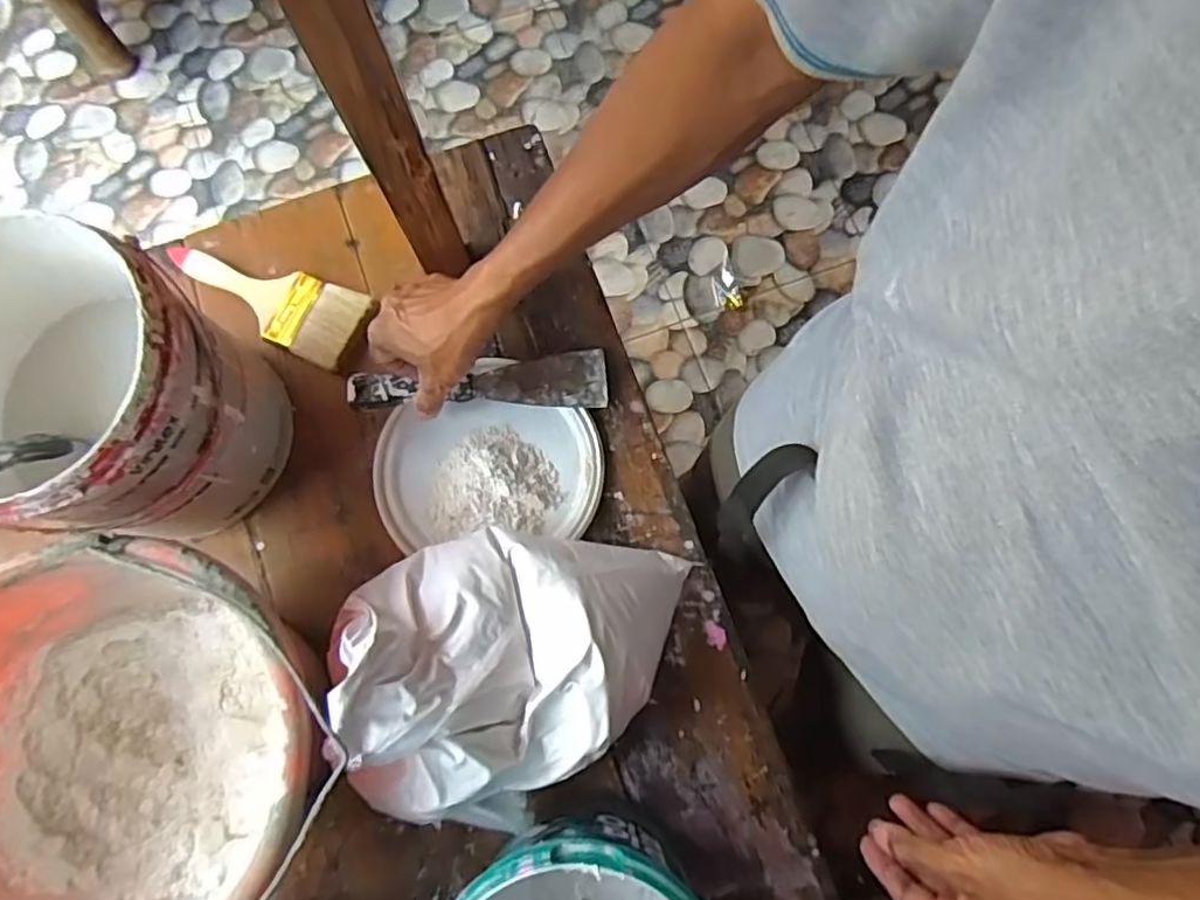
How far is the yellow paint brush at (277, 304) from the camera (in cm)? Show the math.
Opposite edges: (165, 249), (367, 322)
Physical span across the line of sight ≈ 18.2 cm
Span in the image = √((367 - 165)² + (322 - 249)²) = 215 px
Focal length ≈ 700 px
Depth = focal length × physical span / span in the image = 700 × 18.2 / 215 = 59.3 cm
